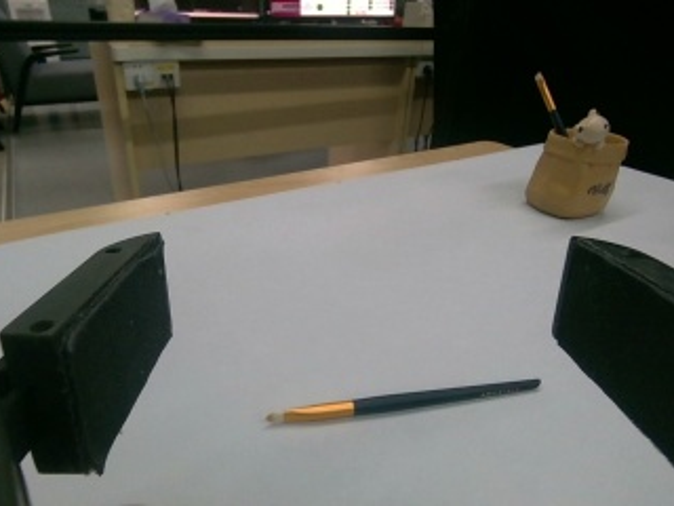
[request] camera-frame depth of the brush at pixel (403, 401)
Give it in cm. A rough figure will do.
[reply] 24 centimetres
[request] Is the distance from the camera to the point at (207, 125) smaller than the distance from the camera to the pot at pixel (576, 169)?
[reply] no
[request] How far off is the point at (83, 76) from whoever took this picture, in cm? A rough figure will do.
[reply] 296 centimetres
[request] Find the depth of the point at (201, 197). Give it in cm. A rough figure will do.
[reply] 52 centimetres
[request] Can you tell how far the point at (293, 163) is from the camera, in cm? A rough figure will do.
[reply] 254 centimetres
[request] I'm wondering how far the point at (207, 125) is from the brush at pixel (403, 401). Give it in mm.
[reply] 1549 millimetres
